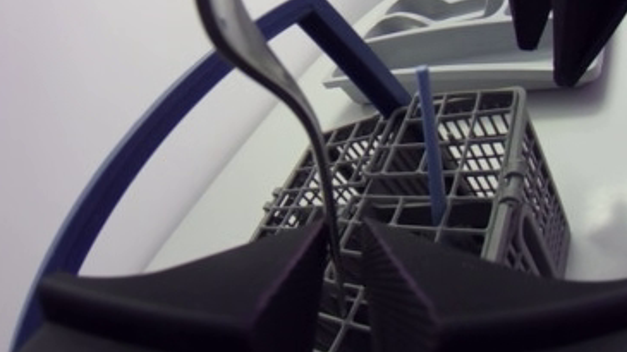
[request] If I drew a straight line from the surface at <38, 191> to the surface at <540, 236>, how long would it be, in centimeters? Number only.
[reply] 68.5
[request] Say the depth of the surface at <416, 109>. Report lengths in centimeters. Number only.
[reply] 20.9
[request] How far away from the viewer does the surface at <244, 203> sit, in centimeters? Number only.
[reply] 56.3
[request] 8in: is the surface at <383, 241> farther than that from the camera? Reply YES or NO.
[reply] NO
